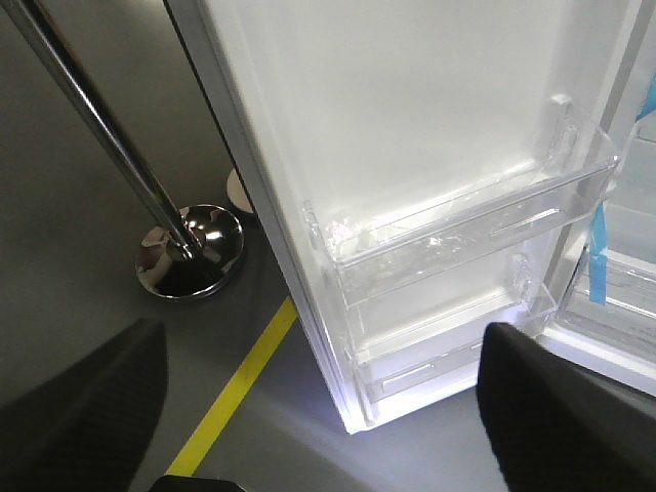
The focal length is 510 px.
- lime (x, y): lime not visible
- sensor-to-surface at x=116, y=361 distance: 9.3 centimetres
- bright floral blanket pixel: not visible
- the surface at x=437, y=206 depth: 52.2 centimetres
- range to the chrome stanchion pole @ x=92, y=114: 96.5 centimetres
